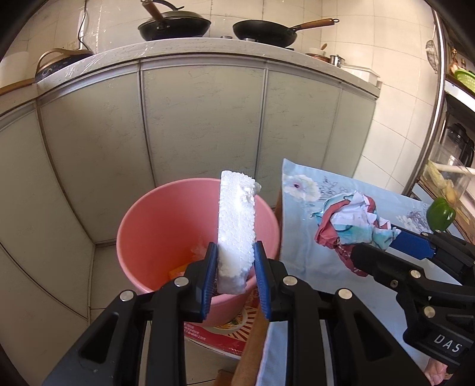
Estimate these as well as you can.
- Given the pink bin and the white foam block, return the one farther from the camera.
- the pink bin
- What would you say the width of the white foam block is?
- 26 mm
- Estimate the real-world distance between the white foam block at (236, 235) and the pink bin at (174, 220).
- 239 mm
